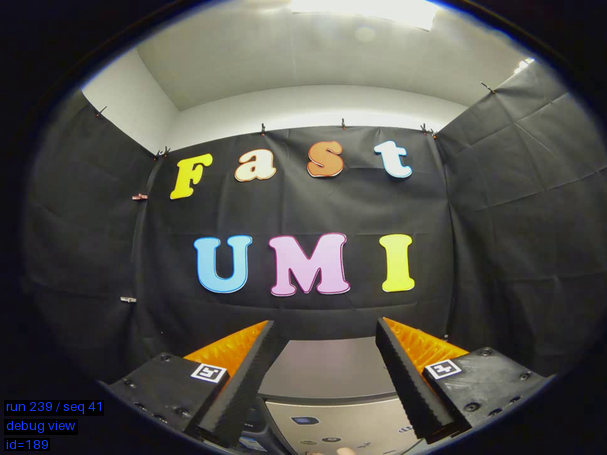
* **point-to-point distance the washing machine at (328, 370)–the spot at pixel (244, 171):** 1086 mm
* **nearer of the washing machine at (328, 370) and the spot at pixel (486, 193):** the washing machine at (328, 370)
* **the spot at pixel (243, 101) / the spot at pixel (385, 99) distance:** 1667 mm
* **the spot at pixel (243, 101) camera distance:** 1950 mm
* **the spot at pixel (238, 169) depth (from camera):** 1086 mm
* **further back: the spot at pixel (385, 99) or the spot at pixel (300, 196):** the spot at pixel (385, 99)
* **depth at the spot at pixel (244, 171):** 1077 mm
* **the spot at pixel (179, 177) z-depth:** 1130 mm
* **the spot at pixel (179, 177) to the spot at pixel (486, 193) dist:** 1659 mm
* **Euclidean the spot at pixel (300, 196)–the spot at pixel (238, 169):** 413 mm
